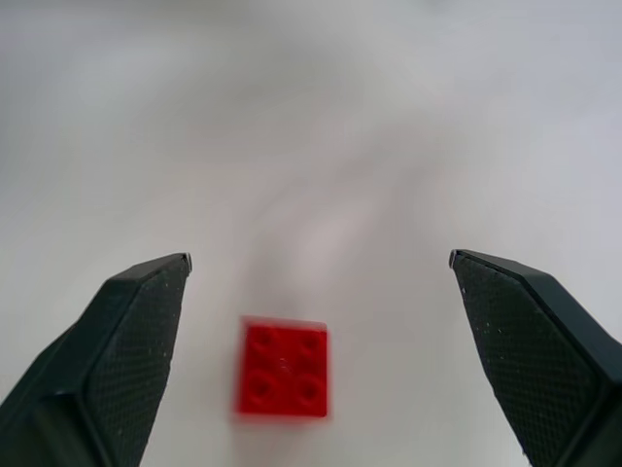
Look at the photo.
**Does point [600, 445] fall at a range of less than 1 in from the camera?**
no

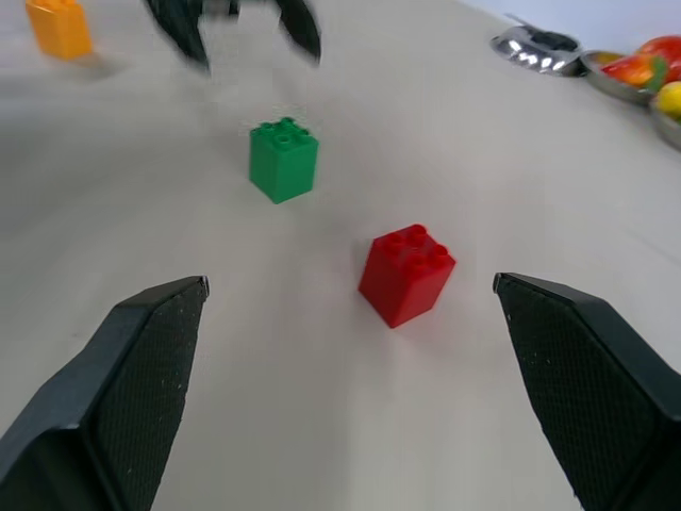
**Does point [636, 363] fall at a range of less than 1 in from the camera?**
no

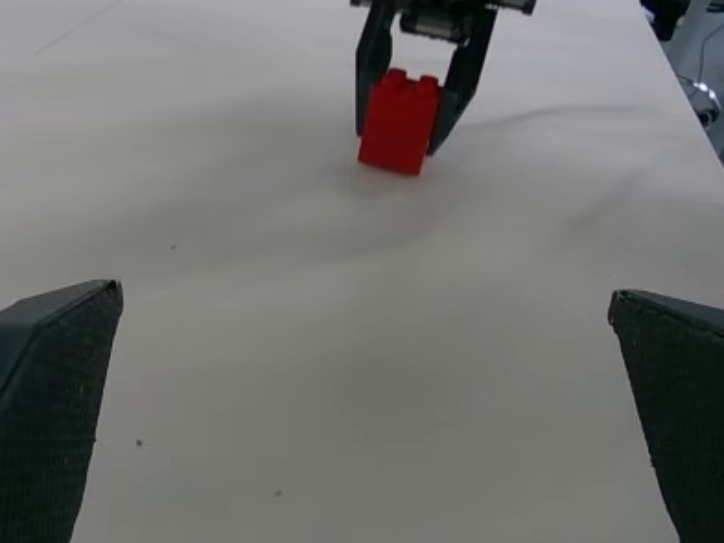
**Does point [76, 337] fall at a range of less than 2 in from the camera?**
no

